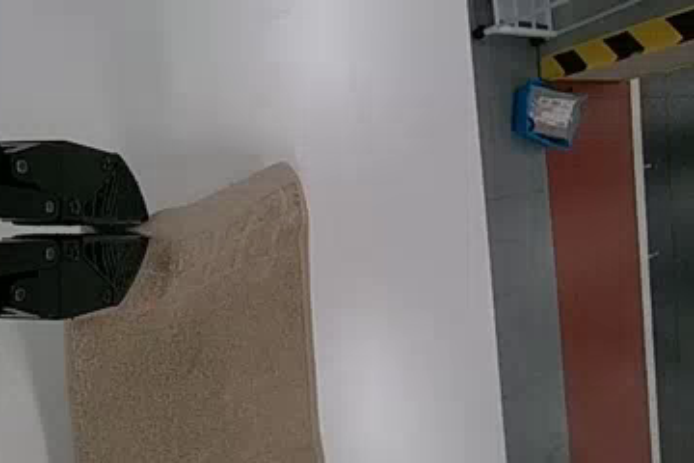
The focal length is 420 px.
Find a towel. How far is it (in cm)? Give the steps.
Position in the image: (207, 377)
Edge pixels: (66, 327), (308, 312)
Size in pixels = sqrt((308 - 66)^2 + (327 - 312)^2) = 242 px
Actual size: about 16.6 cm
Depth = focal length * actual size / size in pixels = 420 * 16.6 / 242 = 28.8 cm
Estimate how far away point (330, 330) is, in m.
0.339
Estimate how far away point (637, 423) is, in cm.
237.2
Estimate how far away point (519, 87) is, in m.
1.780
